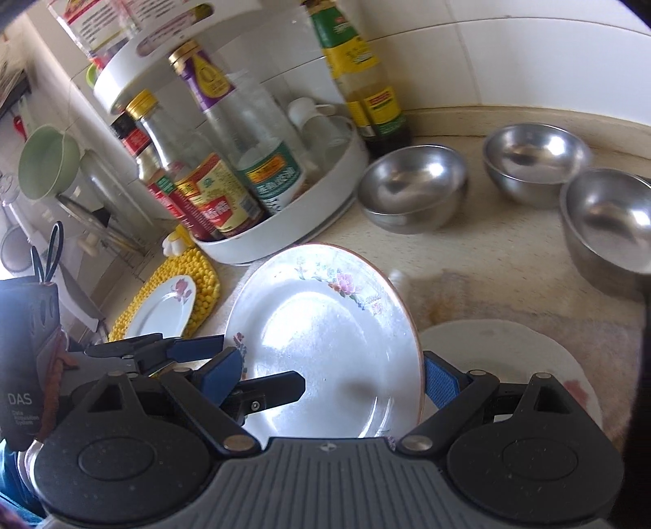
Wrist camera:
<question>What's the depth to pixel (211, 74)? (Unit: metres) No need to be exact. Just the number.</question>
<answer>0.23</answer>
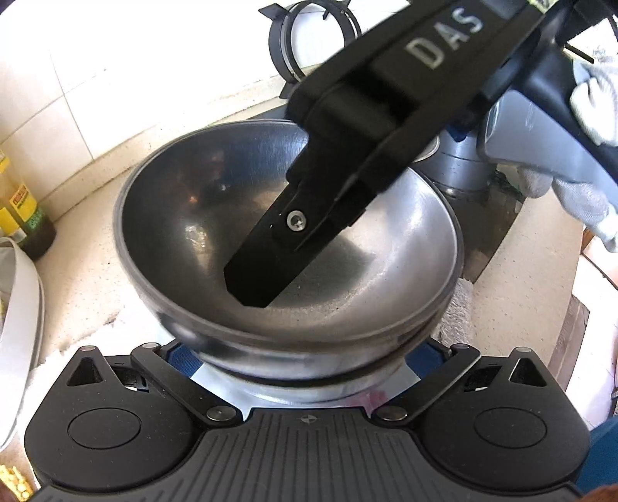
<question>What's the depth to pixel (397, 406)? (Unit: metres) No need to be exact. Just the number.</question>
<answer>0.06</answer>
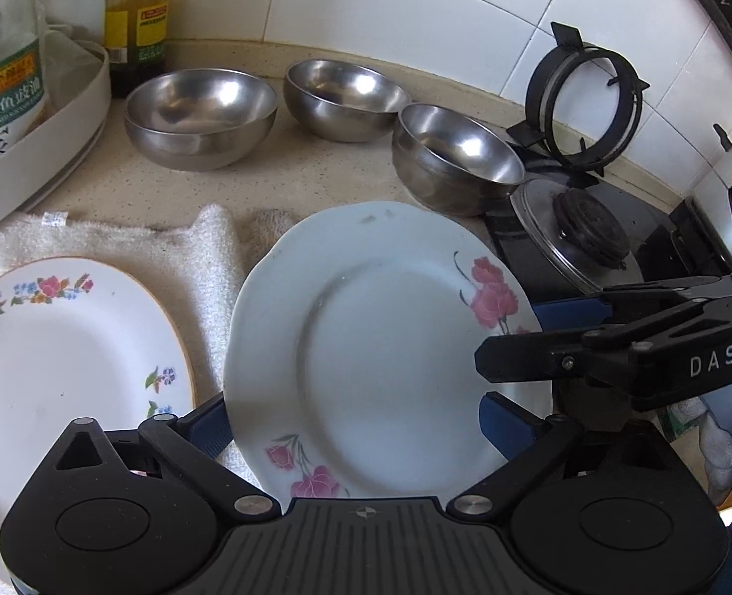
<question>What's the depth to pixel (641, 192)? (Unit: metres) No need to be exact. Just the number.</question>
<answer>0.61</answer>
